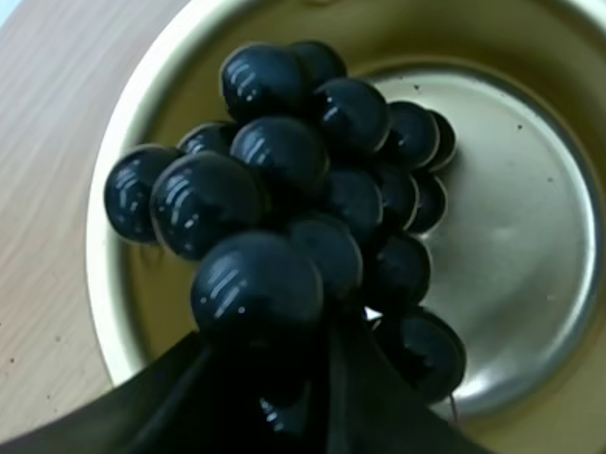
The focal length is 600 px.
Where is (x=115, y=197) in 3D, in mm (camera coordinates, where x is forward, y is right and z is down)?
(124, -37, -6)

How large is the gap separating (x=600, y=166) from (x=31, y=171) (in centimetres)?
23.1

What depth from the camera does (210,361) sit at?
0.098 meters

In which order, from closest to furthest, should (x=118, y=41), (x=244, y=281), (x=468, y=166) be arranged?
1. (x=244, y=281)
2. (x=468, y=166)
3. (x=118, y=41)

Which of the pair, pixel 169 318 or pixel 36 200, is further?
pixel 36 200

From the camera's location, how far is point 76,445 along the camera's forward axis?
0.218 feet

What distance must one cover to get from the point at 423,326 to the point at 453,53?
110 millimetres

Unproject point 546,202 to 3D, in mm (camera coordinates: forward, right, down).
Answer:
(195, 82, -8)

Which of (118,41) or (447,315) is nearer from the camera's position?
(447,315)

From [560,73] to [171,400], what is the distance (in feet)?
0.464

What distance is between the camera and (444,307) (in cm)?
20.7

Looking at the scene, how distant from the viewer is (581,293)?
0.623ft

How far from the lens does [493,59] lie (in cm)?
19.2

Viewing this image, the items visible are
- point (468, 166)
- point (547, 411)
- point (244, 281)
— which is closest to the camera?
point (244, 281)

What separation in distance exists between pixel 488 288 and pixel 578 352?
0.112 ft

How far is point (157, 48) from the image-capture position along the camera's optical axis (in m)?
0.169

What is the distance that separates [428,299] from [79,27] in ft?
0.626

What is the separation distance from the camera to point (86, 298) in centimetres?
26.0

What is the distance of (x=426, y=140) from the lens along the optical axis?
6.10 inches

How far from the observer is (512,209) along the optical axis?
0.200 metres

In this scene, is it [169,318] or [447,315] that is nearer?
[169,318]

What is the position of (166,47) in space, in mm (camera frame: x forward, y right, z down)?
(167, -38, -50)

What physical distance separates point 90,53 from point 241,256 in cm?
20.2
